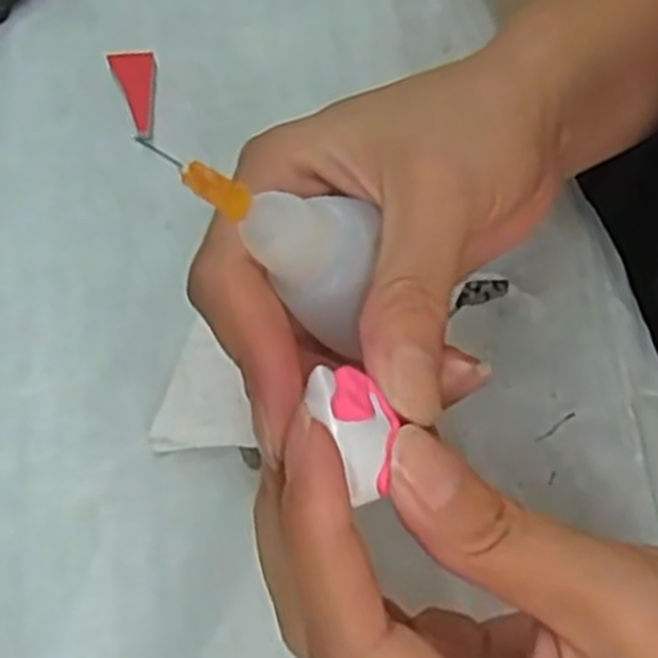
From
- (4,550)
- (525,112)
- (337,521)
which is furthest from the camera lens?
(4,550)

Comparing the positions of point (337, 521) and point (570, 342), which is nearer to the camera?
point (337, 521)

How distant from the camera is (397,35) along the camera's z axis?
33.0 centimetres

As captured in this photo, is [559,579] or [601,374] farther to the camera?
[601,374]

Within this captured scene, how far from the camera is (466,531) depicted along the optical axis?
181mm

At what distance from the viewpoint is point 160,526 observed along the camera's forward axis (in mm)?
274

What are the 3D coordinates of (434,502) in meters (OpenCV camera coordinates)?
(0.020, 0.032, 0.181)

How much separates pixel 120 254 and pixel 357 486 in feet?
0.497

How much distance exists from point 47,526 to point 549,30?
197 millimetres

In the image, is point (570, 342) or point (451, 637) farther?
point (570, 342)

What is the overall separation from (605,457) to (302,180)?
0.427 feet

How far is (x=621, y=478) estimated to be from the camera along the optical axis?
272mm

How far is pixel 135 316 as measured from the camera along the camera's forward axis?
0.970 feet

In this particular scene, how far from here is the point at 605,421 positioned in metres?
0.278

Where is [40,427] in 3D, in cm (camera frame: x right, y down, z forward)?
(-8.6, 2.9, 28.6)

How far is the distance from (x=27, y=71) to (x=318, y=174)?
0.552 ft

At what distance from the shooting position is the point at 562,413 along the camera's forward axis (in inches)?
11.03

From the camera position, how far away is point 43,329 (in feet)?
0.975

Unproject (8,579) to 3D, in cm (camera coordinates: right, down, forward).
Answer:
(-8.9, 6.8, 27.1)

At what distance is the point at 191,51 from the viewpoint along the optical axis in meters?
0.326

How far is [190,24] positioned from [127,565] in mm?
186

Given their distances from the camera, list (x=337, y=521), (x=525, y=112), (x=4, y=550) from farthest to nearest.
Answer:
(x=4, y=550), (x=525, y=112), (x=337, y=521)
